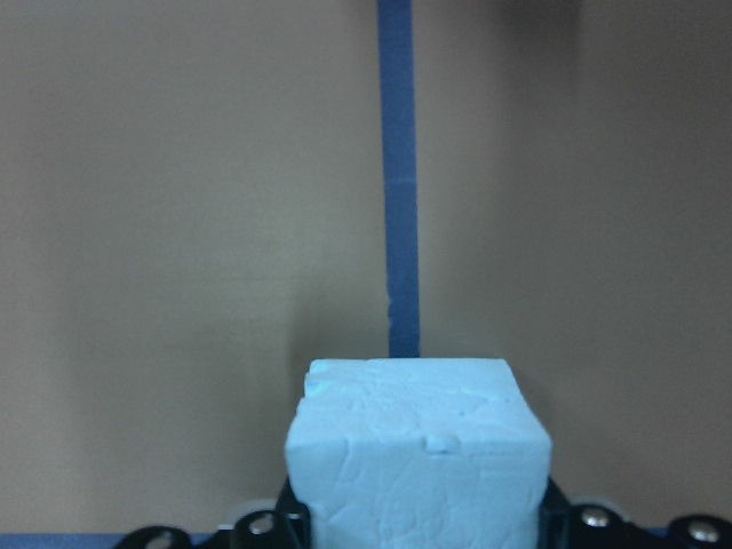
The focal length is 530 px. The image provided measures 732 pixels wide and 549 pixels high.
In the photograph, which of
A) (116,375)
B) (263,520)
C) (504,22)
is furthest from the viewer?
(116,375)

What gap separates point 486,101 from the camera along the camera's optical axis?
155 mm

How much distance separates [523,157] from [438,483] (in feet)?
0.31

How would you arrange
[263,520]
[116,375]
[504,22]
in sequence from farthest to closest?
1. [116,375]
2. [504,22]
3. [263,520]

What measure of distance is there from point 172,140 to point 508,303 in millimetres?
115

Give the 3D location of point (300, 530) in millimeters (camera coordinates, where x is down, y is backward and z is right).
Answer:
(54, -112, -15)

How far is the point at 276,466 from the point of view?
0.587 ft

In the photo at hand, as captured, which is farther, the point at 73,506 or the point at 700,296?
the point at 73,506

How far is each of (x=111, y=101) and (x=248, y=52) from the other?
0.04 metres

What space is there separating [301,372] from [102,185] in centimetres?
8.5

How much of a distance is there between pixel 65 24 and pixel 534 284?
16.0 cm

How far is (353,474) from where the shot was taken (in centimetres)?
11.7

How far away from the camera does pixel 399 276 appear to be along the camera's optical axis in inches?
6.52

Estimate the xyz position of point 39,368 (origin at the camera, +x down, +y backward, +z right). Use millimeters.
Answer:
(31, -176, -109)

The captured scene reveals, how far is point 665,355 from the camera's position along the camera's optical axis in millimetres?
167

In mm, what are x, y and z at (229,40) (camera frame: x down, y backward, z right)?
(-69, -155, -41)

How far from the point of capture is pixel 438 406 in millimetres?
128

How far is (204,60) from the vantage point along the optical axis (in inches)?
6.13

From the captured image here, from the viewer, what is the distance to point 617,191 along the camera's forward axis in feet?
0.52

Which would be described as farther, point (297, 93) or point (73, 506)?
point (73, 506)

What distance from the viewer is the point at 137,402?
0.18m

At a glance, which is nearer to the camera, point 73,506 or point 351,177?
point 351,177

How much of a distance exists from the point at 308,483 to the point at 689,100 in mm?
148
